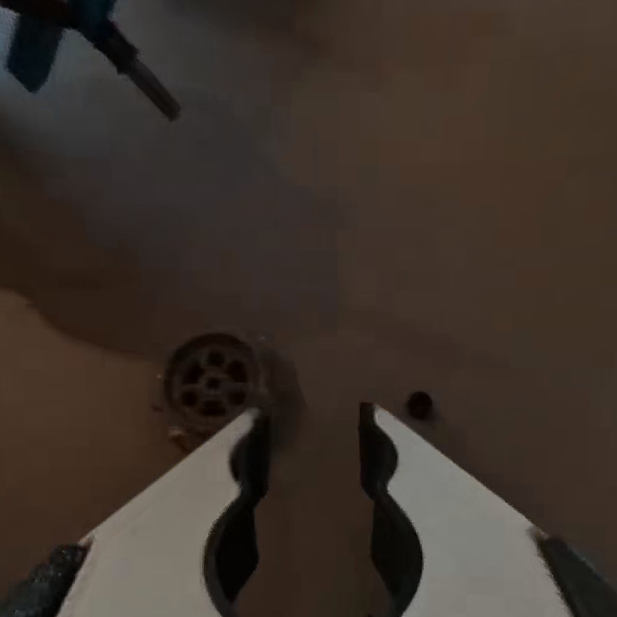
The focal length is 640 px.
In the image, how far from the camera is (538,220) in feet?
0.701

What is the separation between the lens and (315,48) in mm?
255

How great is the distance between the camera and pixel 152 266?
0.723 feet

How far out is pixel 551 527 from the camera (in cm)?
16.7

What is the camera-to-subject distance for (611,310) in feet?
0.644

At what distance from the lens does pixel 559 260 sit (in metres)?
0.206

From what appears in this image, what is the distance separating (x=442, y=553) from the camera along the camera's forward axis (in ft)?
0.280

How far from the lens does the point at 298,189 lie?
0.229 m
